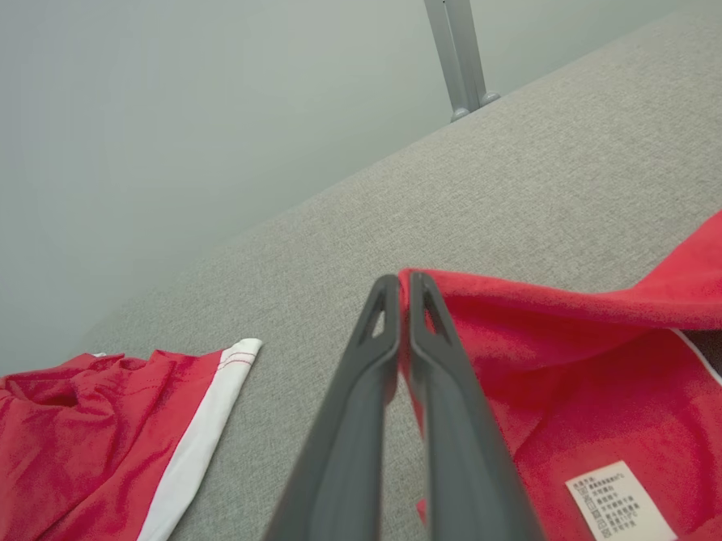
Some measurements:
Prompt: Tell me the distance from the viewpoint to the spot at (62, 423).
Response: Somewhere near 22.2 cm.

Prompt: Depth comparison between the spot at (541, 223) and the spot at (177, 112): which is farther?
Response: That would be the spot at (177, 112).

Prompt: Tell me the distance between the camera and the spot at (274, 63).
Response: Its depth is about 59.0 cm.

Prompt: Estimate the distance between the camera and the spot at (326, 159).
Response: Maybe 69.3 cm.

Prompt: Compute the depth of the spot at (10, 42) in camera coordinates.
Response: About 49.3 cm from the camera.

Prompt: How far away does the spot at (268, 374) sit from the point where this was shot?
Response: Its depth is about 25.4 cm.

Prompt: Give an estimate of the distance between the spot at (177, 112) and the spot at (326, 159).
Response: It's about 23.6 cm.

